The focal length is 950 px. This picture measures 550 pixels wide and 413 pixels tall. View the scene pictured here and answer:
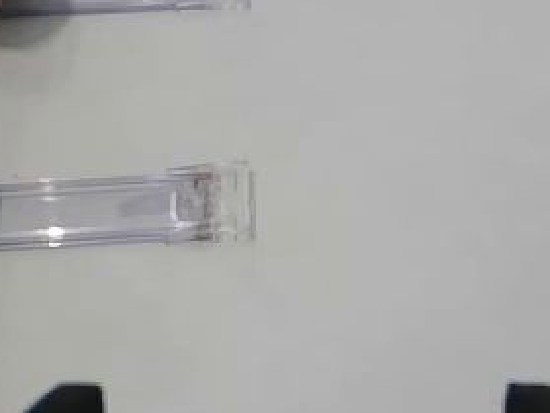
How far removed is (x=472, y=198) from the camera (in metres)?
0.390

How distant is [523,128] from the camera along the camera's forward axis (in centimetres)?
41.7

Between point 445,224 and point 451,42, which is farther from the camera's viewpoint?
point 451,42

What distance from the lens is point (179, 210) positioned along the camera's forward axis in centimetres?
38.5

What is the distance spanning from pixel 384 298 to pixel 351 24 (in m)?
0.161

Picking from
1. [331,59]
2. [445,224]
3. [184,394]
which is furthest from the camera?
[331,59]

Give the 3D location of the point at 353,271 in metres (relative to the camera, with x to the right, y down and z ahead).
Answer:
(0.030, 0.025, 0.365)

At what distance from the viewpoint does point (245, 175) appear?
398 mm

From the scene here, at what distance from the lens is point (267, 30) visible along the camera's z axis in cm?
45.9

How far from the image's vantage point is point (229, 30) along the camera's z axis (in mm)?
459

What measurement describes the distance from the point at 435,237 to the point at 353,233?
1.28 inches

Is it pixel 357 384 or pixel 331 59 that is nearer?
pixel 357 384

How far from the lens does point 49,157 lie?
0.405 metres

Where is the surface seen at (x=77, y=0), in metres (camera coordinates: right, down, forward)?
(-0.095, -0.099, 0.471)

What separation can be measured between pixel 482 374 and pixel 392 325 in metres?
0.037

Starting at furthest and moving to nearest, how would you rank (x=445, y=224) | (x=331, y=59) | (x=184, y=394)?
(x=331, y=59), (x=445, y=224), (x=184, y=394)

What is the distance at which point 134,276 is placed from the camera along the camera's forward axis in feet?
1.193

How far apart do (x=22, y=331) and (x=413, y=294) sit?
5.69 inches

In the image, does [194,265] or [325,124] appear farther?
[325,124]

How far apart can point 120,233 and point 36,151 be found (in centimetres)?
6.1

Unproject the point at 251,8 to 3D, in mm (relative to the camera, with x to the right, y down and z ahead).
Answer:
(-11, -96, 469)

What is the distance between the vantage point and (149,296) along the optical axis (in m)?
0.358

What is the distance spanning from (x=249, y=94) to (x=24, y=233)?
0.119 meters
